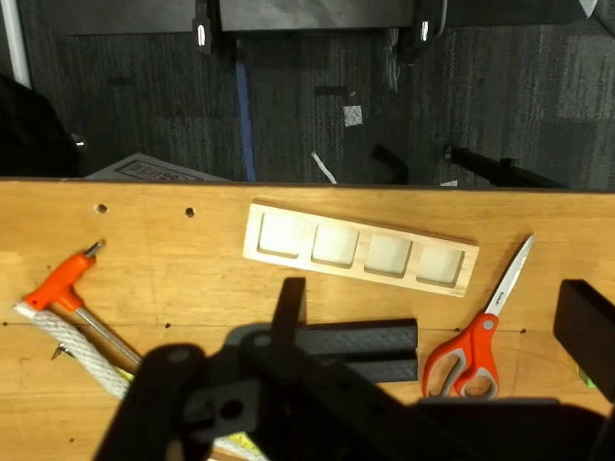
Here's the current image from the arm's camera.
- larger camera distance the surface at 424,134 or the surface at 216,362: the surface at 424,134
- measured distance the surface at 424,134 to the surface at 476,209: 0.93 metres
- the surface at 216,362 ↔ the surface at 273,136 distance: 1.26 metres
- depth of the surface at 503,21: 0.51 metres
